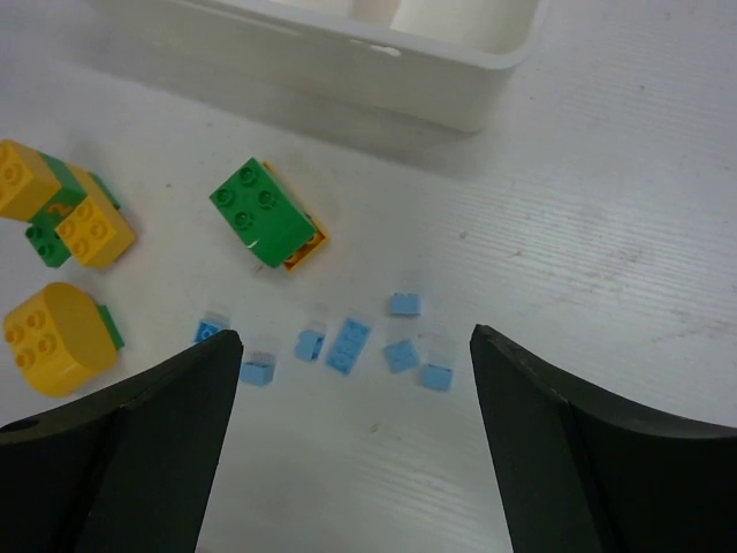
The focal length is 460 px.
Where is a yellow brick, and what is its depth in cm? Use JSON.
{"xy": [29, 183], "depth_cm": 24.4}
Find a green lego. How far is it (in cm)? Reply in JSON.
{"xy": [267, 218], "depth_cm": 22.7}
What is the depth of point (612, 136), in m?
0.257
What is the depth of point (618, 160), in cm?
25.5
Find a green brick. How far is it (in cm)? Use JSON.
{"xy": [70, 196], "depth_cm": 27.2}
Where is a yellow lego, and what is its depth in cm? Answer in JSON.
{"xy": [62, 336], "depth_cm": 25.6}
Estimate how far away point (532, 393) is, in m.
0.093
